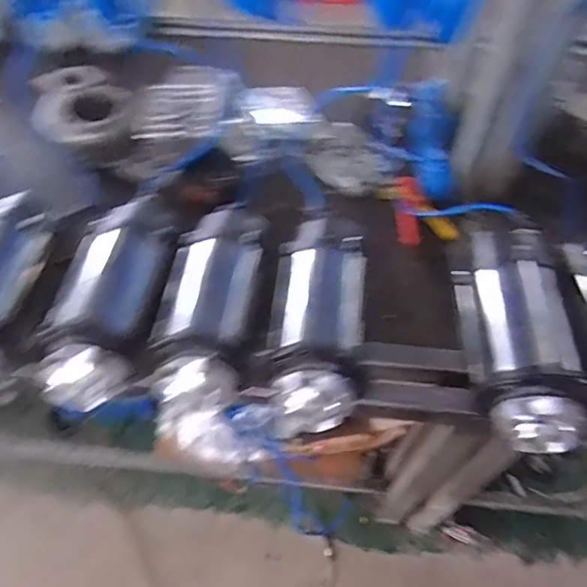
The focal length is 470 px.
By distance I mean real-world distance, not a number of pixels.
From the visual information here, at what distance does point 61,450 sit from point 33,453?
68 millimetres

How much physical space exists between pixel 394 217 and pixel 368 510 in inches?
35.46

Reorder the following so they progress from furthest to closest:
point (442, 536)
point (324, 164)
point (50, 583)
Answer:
point (442, 536), point (50, 583), point (324, 164)

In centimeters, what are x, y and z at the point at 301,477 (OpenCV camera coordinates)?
(2.0, 45.9, 118.3)

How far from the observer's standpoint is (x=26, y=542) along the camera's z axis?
119.9 centimetres

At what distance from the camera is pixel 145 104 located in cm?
98.2

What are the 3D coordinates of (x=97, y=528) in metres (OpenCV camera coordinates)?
(-0.510, 0.612, 1.237)

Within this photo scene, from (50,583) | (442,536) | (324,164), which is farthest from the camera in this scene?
(442,536)

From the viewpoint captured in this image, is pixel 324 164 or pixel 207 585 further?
pixel 207 585

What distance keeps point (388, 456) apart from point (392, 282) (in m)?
0.691

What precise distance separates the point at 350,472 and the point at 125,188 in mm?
873

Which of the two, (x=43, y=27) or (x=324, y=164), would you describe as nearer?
(x=324, y=164)

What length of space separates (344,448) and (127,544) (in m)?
0.617

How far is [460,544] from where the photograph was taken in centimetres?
128.5

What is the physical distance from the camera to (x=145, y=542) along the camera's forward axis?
1248 millimetres

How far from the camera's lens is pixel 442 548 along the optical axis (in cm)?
128.1

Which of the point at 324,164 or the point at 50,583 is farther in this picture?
the point at 50,583

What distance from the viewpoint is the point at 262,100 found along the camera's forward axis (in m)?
1.063

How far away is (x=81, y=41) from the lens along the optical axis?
1229 mm

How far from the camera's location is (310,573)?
1230 mm

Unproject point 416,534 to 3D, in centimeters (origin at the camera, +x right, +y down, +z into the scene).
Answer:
(33.7, 66.1, 130.3)

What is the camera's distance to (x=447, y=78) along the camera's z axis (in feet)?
3.486

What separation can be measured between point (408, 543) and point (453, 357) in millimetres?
856
